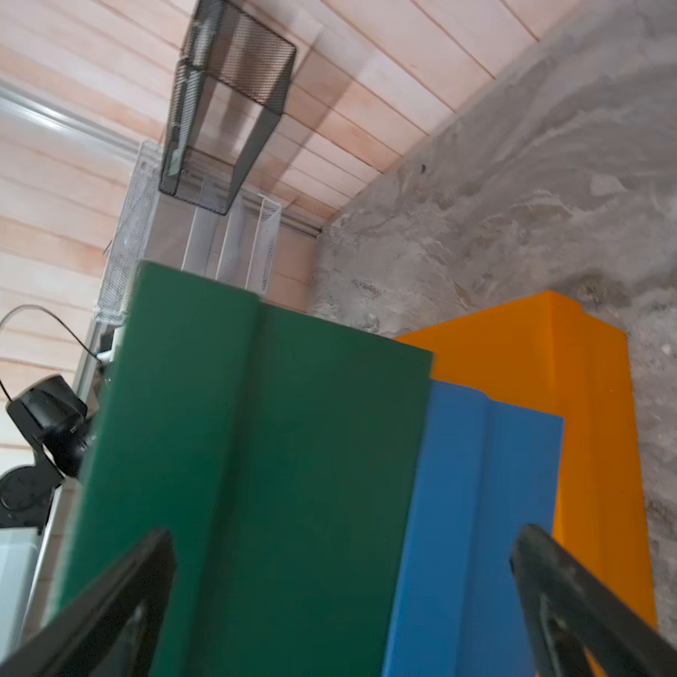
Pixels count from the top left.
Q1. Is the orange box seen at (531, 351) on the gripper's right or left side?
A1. right

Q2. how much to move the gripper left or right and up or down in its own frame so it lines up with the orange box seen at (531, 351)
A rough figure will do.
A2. right by 13 centimetres, then down by 5 centimetres

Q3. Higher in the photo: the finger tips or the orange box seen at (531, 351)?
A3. the orange box seen at (531, 351)

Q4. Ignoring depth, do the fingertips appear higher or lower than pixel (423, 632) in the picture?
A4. higher

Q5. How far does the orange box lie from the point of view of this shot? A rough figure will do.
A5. roughly 28 centimetres

